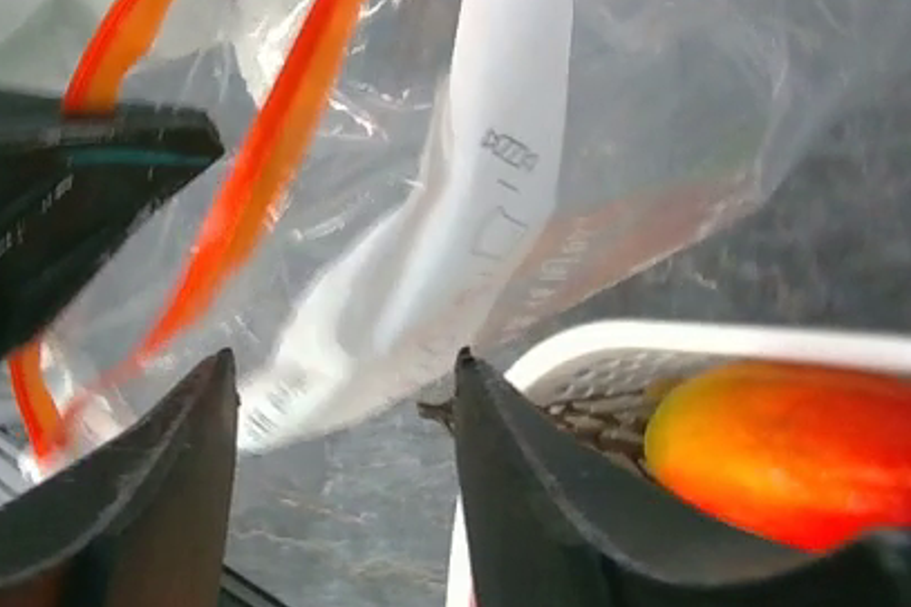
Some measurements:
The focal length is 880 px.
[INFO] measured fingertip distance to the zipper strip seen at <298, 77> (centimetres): 5.3
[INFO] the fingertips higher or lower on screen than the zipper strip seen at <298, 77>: lower
